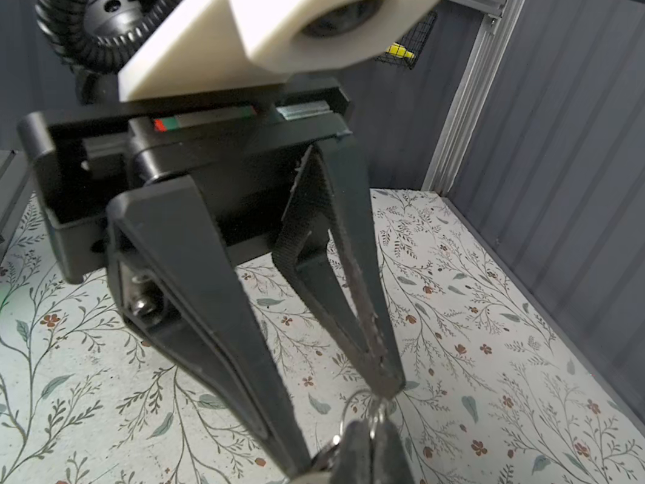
- Are my fingertips within 70 cm of the floral table cover near (89, 469)? (Y/N)
- Y.
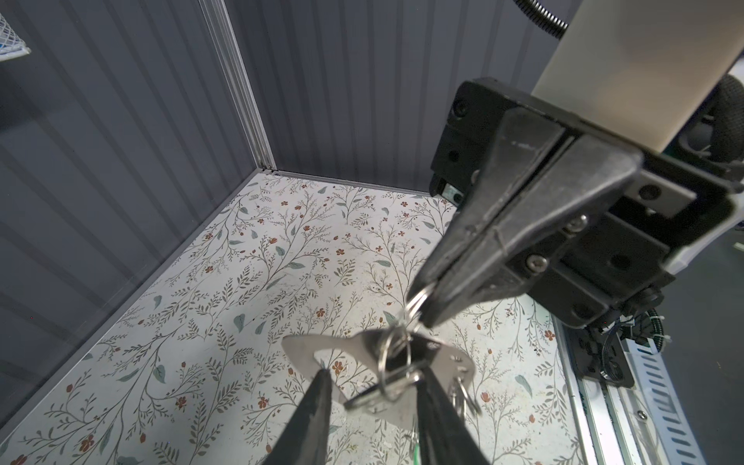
- Are my fingertips within 80 cm of the floral table cover near (187, 388)? (Y/N)
- Y.
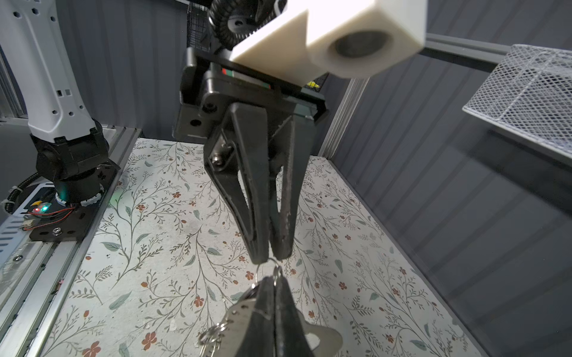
- Are my fingertips within 20 cm of the floral table cover near (167, 268)? (Y/N)
- N.
